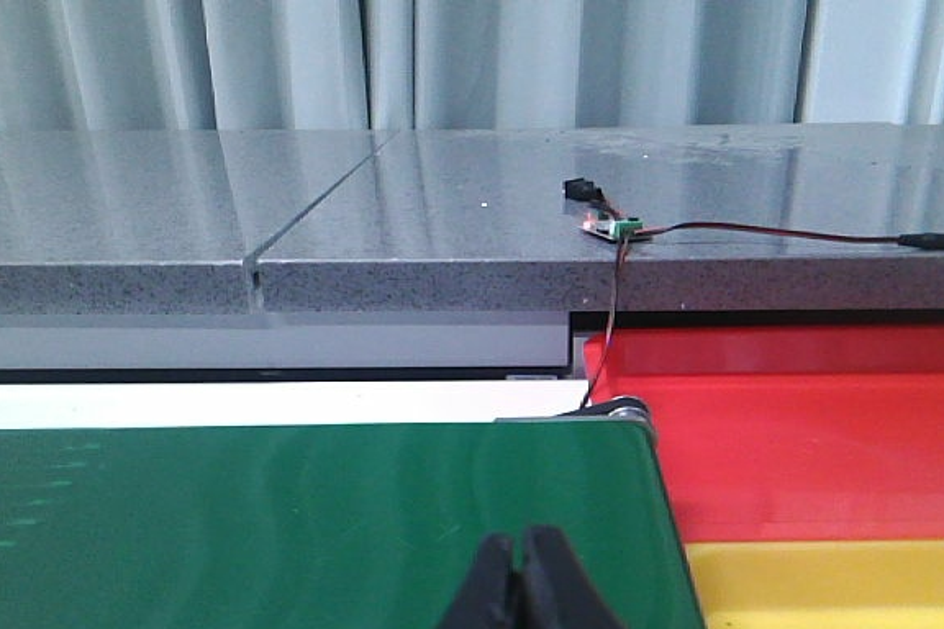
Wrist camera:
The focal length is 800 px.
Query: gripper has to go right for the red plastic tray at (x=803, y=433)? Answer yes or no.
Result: yes
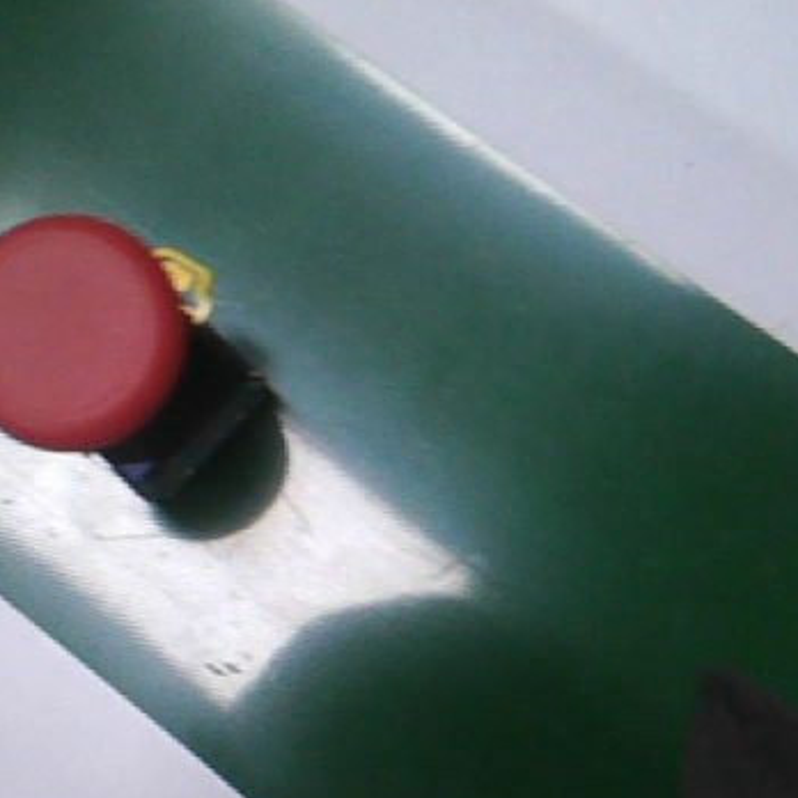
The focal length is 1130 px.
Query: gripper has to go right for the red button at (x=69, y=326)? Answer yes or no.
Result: no
